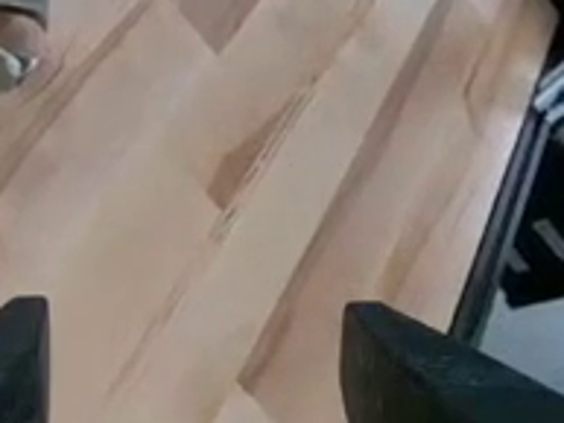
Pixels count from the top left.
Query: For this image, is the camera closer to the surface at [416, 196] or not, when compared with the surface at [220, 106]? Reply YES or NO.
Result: NO.
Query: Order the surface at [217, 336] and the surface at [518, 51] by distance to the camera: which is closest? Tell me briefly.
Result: The surface at [217, 336] sits closer.
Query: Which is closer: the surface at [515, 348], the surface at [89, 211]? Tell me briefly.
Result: The surface at [89, 211], I think.
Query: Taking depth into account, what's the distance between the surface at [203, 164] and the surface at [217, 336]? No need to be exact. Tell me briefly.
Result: Around 77 mm, point to point.
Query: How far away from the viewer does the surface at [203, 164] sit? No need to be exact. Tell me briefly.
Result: About 421 mm.
